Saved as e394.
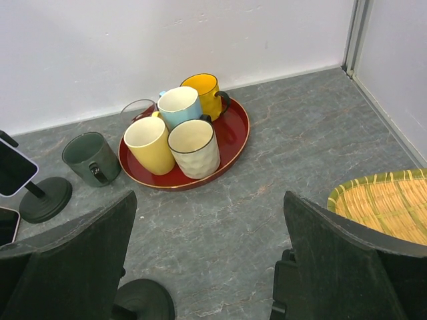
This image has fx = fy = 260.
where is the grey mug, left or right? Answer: Left
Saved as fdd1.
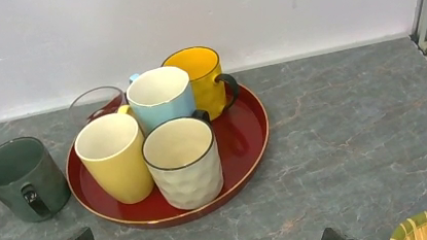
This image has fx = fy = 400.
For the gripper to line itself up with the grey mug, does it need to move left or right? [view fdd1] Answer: Left
